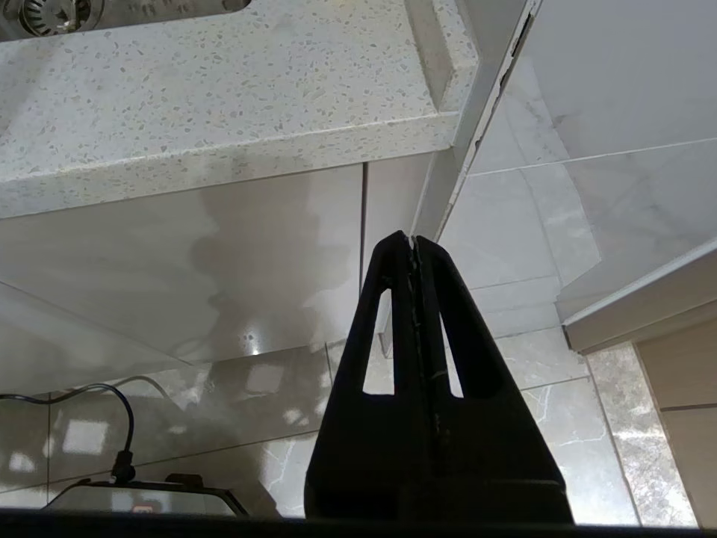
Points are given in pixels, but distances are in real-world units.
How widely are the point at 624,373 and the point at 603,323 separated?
218 millimetres

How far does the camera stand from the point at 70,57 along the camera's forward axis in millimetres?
301

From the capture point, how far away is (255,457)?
1.03m

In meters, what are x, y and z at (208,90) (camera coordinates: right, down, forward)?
(-0.091, -0.109, 0.296)

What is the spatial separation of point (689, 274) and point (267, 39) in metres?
0.70

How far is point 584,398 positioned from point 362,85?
1.01 m

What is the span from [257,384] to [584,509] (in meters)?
0.76

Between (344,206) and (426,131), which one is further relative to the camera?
(344,206)

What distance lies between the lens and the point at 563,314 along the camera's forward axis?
3.262 feet

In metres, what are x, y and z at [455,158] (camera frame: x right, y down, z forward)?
(0.070, -0.080, 0.346)

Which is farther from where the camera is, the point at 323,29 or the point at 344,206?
the point at 344,206

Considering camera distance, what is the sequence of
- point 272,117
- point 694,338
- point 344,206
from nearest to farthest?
point 272,117 → point 344,206 → point 694,338

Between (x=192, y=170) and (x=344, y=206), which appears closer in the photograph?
(x=192, y=170)

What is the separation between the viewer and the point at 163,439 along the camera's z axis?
1.04 meters

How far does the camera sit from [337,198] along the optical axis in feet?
1.31

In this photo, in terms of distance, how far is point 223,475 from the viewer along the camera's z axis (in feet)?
3.36

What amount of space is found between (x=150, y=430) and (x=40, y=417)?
0.25 metres

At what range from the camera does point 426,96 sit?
299mm

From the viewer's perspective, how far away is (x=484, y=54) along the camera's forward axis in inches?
10.30

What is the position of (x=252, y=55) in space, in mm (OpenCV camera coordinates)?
(-66, -135, 305)

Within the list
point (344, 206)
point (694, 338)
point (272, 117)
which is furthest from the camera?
point (694, 338)

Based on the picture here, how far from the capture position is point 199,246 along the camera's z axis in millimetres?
451

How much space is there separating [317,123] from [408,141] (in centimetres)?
6.1
